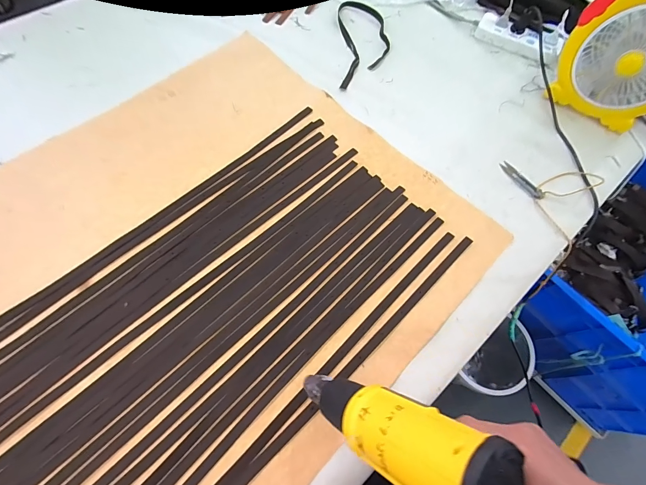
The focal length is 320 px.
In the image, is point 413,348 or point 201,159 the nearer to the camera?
point 413,348

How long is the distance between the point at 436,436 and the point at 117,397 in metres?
0.458

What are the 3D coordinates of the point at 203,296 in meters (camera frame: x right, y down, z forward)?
(-0.199, 0.091, 0.543)

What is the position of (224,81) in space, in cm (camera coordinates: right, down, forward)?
(-22.0, -36.1, 73.8)

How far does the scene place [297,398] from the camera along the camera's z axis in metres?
0.474

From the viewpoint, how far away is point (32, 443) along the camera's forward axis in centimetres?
44.1

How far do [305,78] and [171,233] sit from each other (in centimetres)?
45.6

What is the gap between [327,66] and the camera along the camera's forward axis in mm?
770

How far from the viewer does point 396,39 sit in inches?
32.24

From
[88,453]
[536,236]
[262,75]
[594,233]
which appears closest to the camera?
[88,453]

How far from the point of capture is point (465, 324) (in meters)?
0.519

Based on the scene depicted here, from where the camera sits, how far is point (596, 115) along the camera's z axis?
0.707m

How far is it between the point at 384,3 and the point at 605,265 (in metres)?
1.049

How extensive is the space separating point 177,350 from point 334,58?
28.27 inches

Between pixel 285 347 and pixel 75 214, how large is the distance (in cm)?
44.9

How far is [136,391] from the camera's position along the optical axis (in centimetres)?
47.7

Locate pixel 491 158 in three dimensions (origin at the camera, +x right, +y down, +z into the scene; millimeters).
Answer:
(361, -180, 685)

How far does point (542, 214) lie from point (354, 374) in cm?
46.9

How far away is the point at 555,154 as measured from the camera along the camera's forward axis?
0.667m

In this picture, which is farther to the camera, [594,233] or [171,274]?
[594,233]

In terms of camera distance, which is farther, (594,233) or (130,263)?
(594,233)

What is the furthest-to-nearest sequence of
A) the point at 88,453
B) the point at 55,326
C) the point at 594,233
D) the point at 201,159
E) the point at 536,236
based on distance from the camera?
the point at 594,233 → the point at 201,159 → the point at 536,236 → the point at 55,326 → the point at 88,453

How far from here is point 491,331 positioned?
20.62 inches
